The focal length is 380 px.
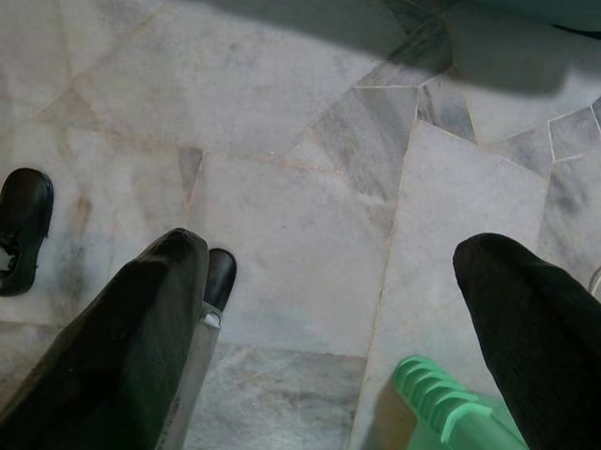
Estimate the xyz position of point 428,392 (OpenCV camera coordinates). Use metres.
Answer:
(0.196, 0.261, 0.581)

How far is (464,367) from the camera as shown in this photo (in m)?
0.708

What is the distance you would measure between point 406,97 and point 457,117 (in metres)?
0.105

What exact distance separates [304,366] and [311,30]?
1.897ft

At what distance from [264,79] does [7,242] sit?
463 millimetres

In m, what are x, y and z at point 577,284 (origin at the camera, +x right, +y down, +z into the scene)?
(0.052, 0.012, 0.071)

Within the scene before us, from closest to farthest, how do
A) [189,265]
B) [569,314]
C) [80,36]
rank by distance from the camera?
[569,314] < [189,265] < [80,36]

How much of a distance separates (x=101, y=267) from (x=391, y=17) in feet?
2.124

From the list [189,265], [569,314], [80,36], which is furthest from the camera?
[80,36]

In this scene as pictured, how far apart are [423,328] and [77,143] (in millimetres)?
664

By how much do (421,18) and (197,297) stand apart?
73.2 centimetres

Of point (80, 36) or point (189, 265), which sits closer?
point (189, 265)

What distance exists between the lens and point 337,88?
653 millimetres

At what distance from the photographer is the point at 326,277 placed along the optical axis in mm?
662

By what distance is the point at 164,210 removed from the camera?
0.619m

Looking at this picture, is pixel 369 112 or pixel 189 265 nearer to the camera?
pixel 189 265

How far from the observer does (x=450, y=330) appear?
70.1 centimetres

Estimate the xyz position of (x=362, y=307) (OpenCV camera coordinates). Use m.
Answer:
(0.111, 0.152, 0.674)

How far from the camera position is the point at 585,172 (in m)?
0.736

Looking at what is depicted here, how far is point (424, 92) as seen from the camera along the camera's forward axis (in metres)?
0.678

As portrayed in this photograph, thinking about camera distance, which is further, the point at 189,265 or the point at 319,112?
the point at 319,112

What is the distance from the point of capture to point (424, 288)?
2.265ft

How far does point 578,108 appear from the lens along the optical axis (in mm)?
730
